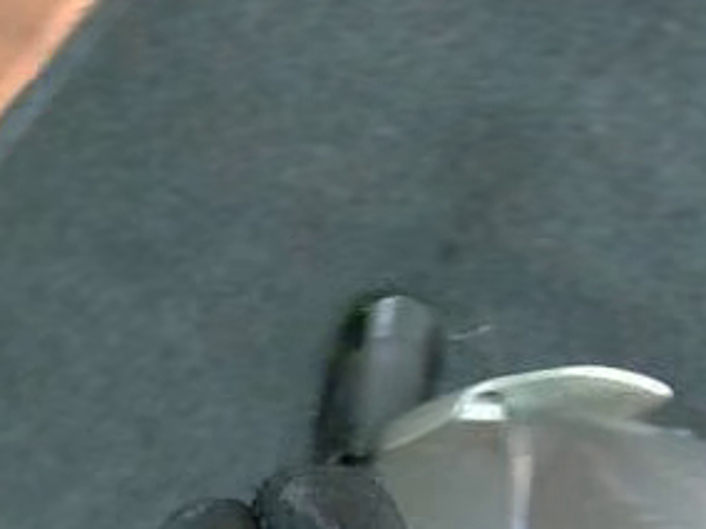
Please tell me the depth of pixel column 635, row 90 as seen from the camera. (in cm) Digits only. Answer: 70.2
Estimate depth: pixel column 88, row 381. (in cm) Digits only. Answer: 66.0
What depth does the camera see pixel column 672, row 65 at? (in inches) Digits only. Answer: 27.8
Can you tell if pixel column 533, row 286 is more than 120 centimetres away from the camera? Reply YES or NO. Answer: NO
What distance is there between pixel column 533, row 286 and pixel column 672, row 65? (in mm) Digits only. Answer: 169
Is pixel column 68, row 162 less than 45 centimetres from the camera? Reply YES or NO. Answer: NO
